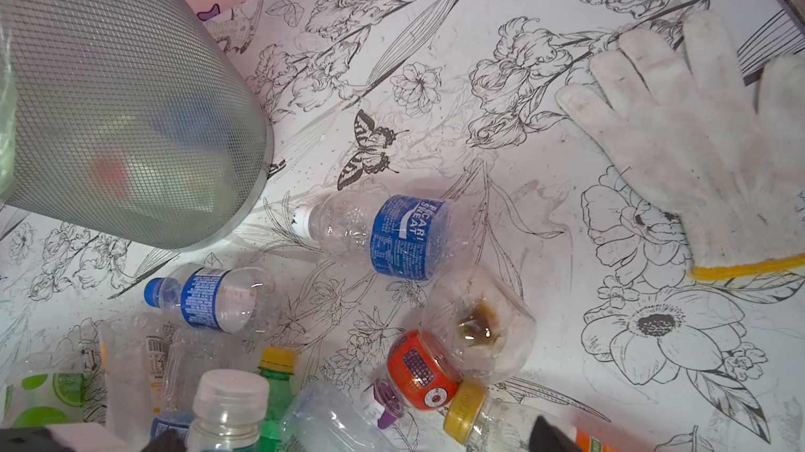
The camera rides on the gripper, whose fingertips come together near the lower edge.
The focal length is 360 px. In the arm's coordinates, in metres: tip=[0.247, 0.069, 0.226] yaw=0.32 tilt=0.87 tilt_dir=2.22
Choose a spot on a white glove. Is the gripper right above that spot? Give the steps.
White glove: at (697, 141)
Spot straight below the gripper: (447, 411)
Offset right in the image ≈ 0.203 m
Offset up in the image ≈ 0.186 m
Image right, in the arm's axes = (cos(yaw), sin(yaw)) = (cos(0.32), sin(0.32)) = (0.949, 0.315)
Image up, in the arm's axes = (-sin(yaw), cos(yaw)) = (-0.315, 0.949)
Move = offset right × image right + offset up × image up = 0.203 × (0.949, 0.315) + 0.186 × (-0.315, 0.949) = (0.134, 0.240) m
New position = tip + move = (0.247, 0.069) + (0.134, 0.240) = (0.381, 0.309) m
Distance to move = √(0.134² + 0.240²) = 0.275 m
Lined up (within 0.02 m)? 0.275 ≥ 0.02, so no
